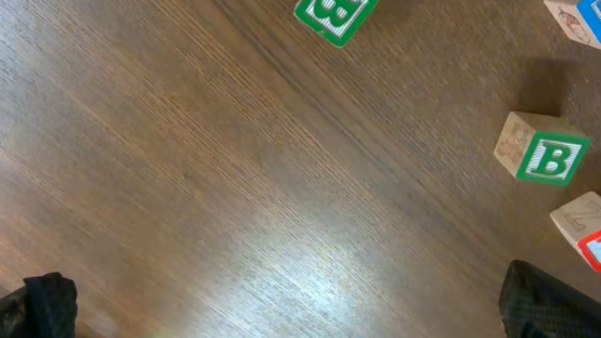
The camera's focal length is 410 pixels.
* **the spot at (239, 239) depth from viewpoint:** 297 mm.
* **the spot at (428, 64)/the spot at (87, 261) closer to camera:** The spot at (428, 64).
* **3D distance between the spot at (386, 103) and the spot at (584, 224):** 142 mm.
* **camera range to the spot at (386, 103):** 245 mm.
